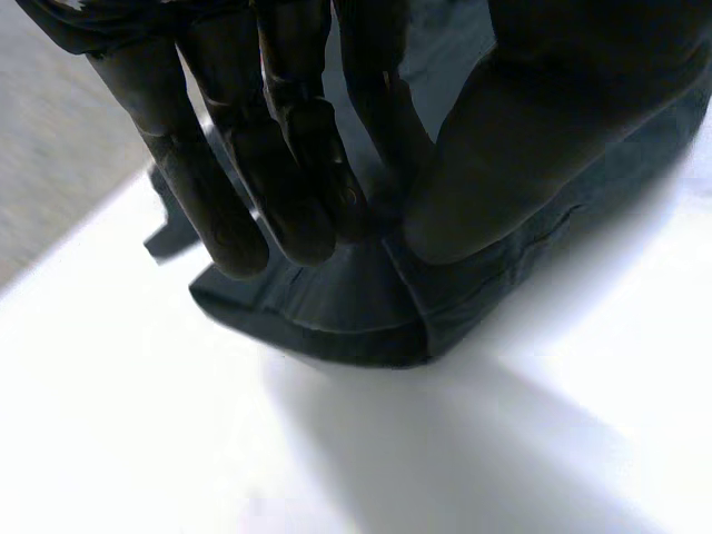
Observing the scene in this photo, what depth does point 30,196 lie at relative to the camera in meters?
0.579

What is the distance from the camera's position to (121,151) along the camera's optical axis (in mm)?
636

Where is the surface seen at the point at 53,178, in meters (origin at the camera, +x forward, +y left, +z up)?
(0.591, 0.414, 0.126)

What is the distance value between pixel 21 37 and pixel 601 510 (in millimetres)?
729

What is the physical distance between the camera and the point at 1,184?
0.556 m

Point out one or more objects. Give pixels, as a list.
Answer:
- hem (343, 347)

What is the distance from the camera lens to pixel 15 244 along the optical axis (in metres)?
0.583

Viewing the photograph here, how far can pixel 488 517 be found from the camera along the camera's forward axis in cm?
14.9

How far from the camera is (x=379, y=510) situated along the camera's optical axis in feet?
0.537

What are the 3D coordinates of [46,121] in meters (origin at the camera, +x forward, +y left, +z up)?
(0.572, 0.411, 0.197)

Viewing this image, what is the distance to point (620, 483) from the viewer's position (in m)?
0.143

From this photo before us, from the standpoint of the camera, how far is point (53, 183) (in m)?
0.592
